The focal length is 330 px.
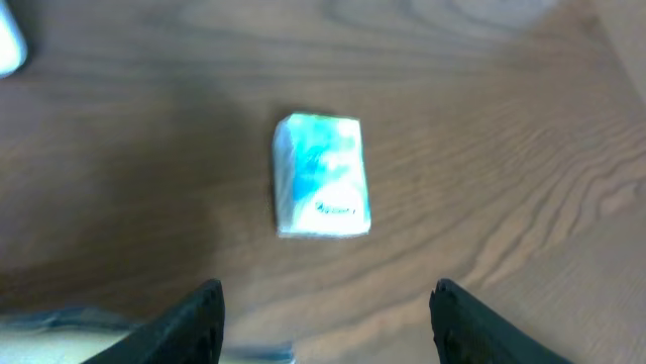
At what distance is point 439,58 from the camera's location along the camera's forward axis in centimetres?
31.6

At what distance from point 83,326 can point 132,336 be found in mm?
114

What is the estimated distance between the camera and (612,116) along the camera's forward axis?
17.47 inches

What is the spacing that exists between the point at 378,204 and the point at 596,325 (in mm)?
253

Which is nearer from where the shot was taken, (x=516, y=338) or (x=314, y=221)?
(x=516, y=338)

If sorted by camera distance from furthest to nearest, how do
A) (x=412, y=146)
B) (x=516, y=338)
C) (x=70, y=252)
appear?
(x=412, y=146), (x=70, y=252), (x=516, y=338)

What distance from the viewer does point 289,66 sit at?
0.779 feet

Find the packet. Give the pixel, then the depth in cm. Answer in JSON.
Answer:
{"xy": [322, 177], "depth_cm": 18.5}

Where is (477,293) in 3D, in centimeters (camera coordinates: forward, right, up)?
(25.2, 11.8, -8.6)

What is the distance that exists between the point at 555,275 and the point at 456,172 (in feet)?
0.451

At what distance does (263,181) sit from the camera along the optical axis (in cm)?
20.4

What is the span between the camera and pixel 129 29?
0.195 metres

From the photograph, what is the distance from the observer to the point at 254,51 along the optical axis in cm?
22.9

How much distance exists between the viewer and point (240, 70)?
0.220 metres

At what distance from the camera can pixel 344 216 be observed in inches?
7.19

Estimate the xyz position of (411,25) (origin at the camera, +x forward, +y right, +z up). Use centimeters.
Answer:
(31.2, 8.2, 14.9)

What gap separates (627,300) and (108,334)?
454mm

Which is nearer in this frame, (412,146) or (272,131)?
(272,131)
